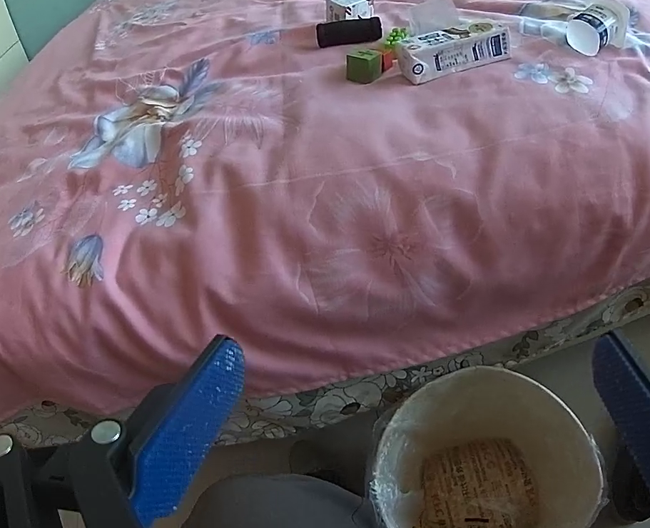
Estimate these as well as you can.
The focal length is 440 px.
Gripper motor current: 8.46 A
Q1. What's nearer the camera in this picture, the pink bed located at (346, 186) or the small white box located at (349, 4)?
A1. pink bed

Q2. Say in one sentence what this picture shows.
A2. A gripper is held beside a bed with a pink cover and several small objects on it, with a bin standing in front.

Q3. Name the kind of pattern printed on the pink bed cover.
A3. Flowers

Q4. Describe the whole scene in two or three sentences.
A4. A bed with a pink floral cover fills most of the view, with a few small items near its far side, including a tissue pack, a black cylindrical object, a green block and a white container lying on its side. In front of the bed is a pale, lined bin with something brown and printed inside. Two blue-padded gripper jaws reach in from the lower left and right.

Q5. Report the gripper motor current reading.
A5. 8.46 A

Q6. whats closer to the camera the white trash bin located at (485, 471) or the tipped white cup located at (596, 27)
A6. tipped white cup

